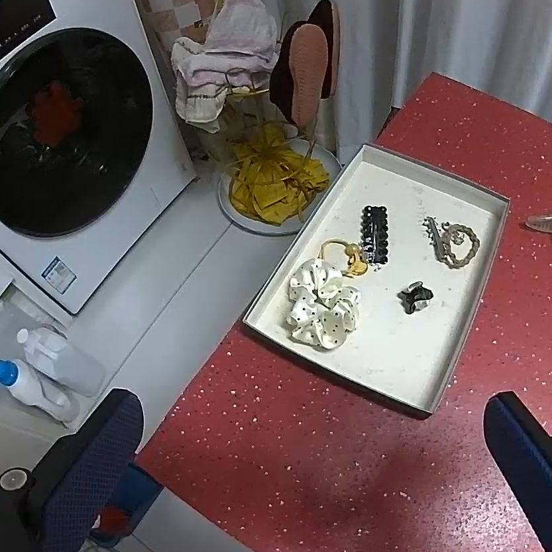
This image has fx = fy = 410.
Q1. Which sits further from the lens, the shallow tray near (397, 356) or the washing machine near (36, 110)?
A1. Looks like the washing machine.

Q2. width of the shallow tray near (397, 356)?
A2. It's about 21.9 centimetres across.

